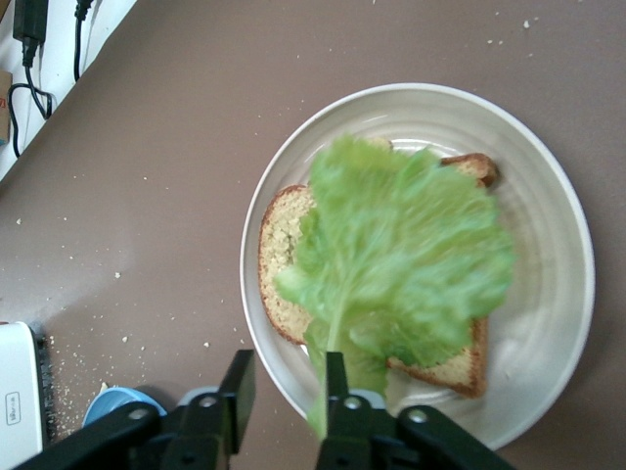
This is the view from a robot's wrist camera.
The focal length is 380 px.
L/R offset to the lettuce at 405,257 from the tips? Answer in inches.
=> 1.9 inches to the right, more or less.
